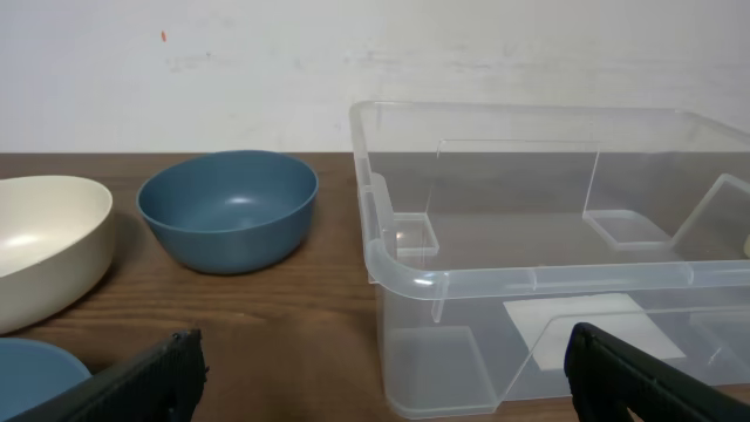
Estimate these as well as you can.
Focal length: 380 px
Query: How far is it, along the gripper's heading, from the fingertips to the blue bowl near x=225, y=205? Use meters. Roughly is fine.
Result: 0.32 m
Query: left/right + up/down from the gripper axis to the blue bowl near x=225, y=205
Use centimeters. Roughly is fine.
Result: left by 17 cm and down by 11 cm
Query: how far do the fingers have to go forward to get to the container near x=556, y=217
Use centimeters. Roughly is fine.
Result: 34 cm
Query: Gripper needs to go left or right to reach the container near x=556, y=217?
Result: right
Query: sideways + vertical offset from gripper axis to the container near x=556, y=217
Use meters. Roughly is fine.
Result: right by 0.22 m and down by 0.14 m
